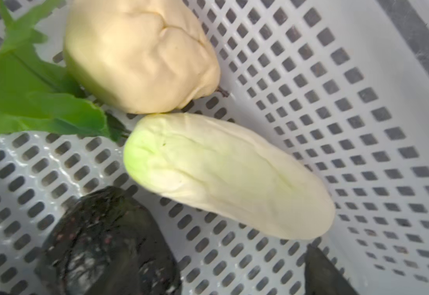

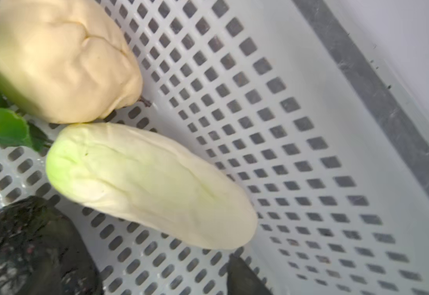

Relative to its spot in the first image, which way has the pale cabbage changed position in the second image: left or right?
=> left
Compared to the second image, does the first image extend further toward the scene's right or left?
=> left
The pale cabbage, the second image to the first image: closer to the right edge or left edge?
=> right edge
